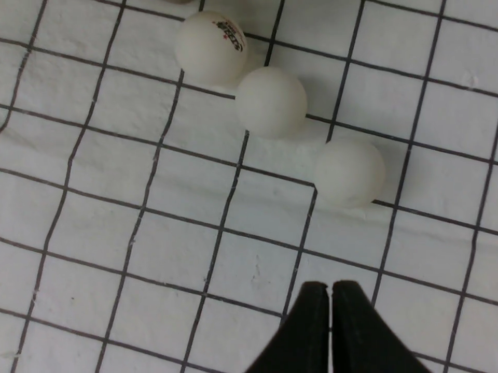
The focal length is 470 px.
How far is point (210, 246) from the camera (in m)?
0.28
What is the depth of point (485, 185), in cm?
28.0
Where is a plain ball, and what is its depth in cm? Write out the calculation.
Location: (349, 167)
Edges: (315, 167), (384, 180)
Size in the image = √((384 − 315)² + (180 − 167)²) = 70 px
True size ≈ 3.9 cm
Distance = focal length × true size ÷ size in the image = 470 × 3.9 ÷ 70 = 26.2 cm
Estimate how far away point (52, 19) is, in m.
0.30
